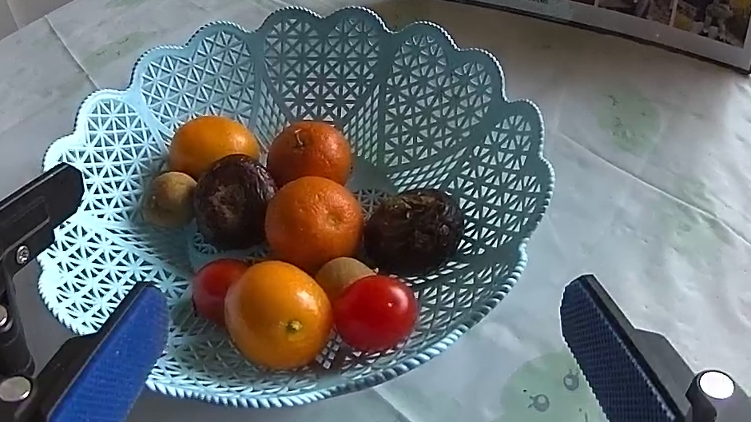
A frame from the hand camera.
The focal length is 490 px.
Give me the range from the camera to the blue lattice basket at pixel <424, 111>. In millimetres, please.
Close to 254 millimetres.
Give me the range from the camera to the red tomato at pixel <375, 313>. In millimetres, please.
Close to 147 millimetres.
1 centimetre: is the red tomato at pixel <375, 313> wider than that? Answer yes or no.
Yes.
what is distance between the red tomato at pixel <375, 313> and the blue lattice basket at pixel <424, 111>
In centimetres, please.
My estimate is 13.1 centimetres.
